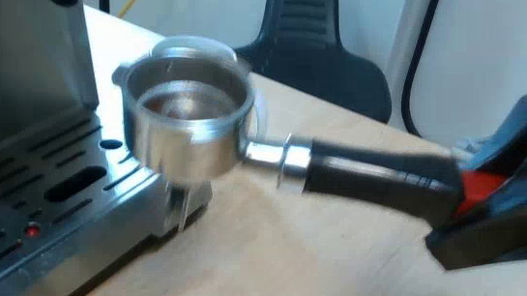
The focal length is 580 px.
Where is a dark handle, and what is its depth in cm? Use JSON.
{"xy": [419, 185], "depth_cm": 26.4}
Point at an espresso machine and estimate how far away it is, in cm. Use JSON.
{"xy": [30, 194], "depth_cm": 41.9}
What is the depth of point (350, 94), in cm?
109.4
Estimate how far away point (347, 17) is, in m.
1.293
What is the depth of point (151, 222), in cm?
44.3
